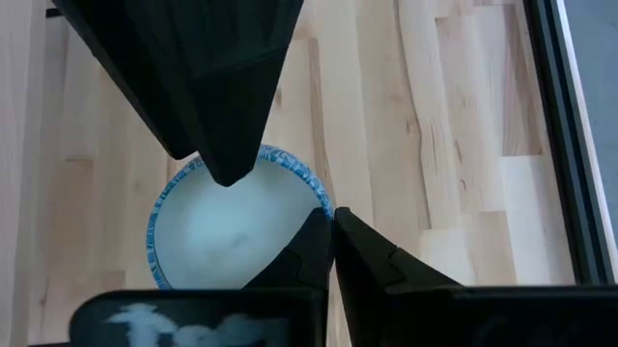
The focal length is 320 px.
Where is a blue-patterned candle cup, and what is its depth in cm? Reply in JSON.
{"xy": [222, 229], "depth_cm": 10.5}
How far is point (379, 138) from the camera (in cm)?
33.4
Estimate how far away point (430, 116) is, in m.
0.334
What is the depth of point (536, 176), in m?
0.315
